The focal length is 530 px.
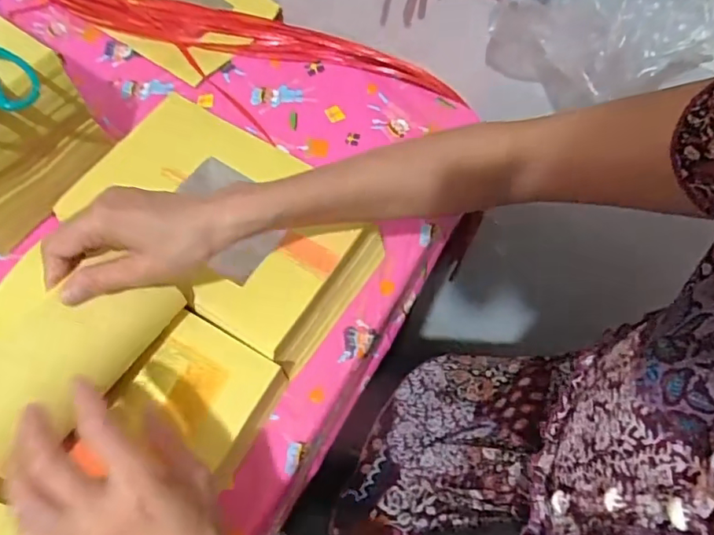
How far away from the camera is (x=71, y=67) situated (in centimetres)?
62.2

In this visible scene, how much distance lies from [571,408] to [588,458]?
0.049 metres

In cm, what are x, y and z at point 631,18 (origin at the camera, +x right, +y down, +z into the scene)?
(21.2, -19.5, 42.8)

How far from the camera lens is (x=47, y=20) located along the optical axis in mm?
648

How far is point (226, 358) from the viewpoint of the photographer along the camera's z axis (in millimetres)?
413

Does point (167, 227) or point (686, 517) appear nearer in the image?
point (686, 517)

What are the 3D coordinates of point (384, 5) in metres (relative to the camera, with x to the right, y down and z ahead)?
(0.029, -0.295, 0.602)

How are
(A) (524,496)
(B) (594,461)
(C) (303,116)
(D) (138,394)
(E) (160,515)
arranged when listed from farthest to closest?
(C) (303,116) → (A) (524,496) → (D) (138,394) → (B) (594,461) → (E) (160,515)

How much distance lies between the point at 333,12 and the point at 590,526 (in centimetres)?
59.7

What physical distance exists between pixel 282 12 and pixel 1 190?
0.401 meters

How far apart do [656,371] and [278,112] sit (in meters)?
0.465

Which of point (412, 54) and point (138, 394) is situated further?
point (412, 54)

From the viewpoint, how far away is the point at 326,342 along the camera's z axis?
18.67 inches

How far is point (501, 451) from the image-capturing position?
0.494 metres

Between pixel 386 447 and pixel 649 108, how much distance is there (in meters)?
0.471

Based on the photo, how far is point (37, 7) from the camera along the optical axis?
0.651m

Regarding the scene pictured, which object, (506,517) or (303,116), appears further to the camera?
(303,116)

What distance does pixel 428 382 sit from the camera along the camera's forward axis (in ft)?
2.103

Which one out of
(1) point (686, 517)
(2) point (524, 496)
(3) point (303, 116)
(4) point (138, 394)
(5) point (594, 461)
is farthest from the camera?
(3) point (303, 116)

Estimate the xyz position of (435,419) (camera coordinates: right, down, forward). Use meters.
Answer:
(0.087, 0.175, 0.619)

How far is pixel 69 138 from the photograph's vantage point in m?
0.501

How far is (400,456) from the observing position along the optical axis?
0.645 m

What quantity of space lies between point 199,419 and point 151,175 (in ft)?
0.722
